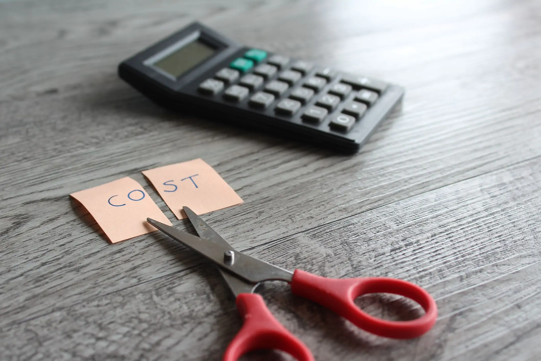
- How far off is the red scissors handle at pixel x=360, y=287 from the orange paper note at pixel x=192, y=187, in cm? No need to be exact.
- 9 cm
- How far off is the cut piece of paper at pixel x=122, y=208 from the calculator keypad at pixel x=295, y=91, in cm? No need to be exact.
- 11 cm
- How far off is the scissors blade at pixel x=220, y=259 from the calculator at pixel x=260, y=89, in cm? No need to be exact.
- 12 cm
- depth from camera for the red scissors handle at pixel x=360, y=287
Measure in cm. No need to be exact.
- 26 cm
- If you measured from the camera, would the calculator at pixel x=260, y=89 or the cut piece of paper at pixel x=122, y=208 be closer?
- the cut piece of paper
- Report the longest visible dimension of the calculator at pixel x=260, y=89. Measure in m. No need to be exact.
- 0.13 m
